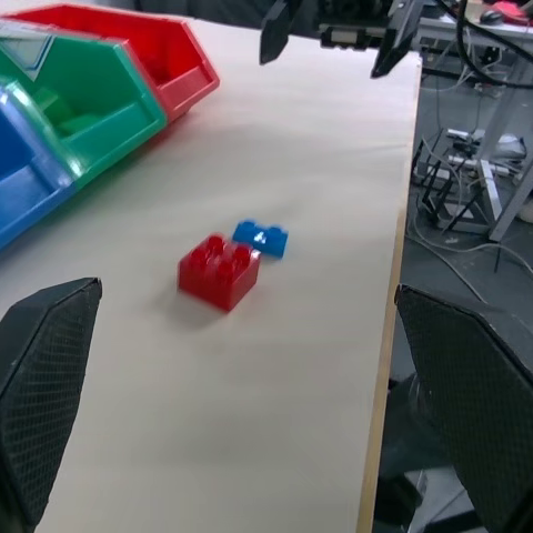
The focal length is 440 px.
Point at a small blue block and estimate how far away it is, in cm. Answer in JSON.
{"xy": [265, 239], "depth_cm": 25.7}
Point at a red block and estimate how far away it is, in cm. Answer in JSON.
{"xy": [219, 271], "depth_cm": 21.4}
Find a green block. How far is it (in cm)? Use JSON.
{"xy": [92, 108], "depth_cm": 35.4}
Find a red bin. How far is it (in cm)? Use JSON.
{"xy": [169, 58], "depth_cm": 43.0}
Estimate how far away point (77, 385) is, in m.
0.08
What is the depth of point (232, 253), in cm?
22.3
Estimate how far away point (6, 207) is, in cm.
21.5
